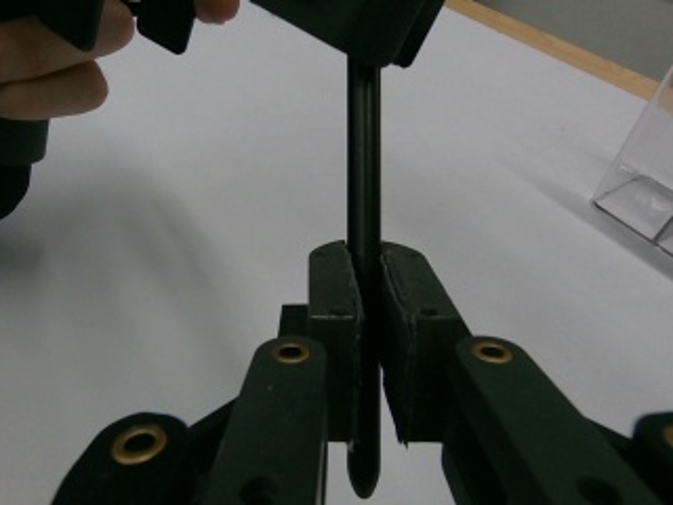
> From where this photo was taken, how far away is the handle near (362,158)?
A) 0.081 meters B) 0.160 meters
A
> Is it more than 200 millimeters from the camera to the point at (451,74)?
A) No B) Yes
B
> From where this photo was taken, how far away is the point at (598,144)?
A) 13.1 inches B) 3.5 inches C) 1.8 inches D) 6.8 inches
A
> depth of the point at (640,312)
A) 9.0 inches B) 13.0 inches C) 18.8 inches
A
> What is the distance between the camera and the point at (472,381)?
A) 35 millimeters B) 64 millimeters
B
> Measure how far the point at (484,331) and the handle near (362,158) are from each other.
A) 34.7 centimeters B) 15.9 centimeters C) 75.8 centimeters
B
